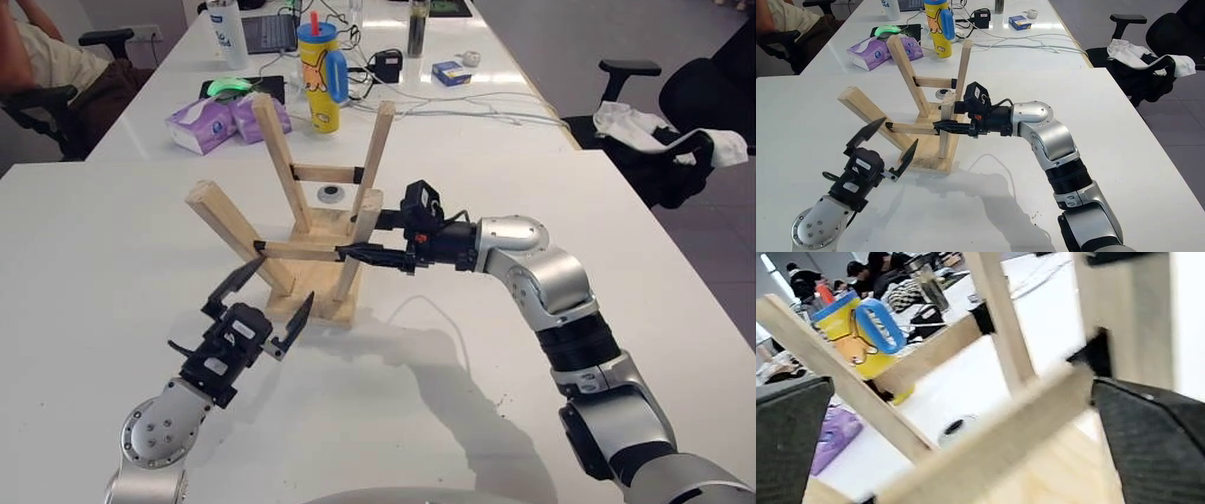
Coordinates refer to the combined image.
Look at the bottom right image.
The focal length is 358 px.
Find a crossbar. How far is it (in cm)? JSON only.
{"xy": [974, 454], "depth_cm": 15.6}
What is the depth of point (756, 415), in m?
0.07
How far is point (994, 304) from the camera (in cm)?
28.6
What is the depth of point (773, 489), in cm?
7.1
